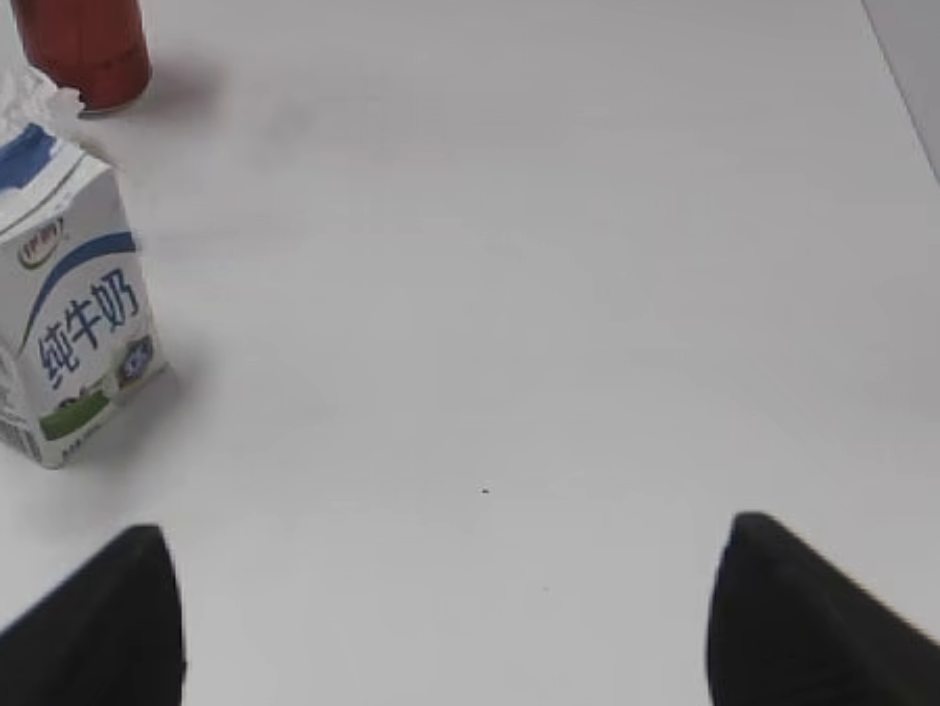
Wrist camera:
Input: left/right distance from the fingertips to the milk
Measure in cm.
Output: Looks like 13.8 cm to the left.
Input: How far ahead of your fingertips is the milk, counting only the way the gripper faces in cm?
Output: About 22.6 cm.
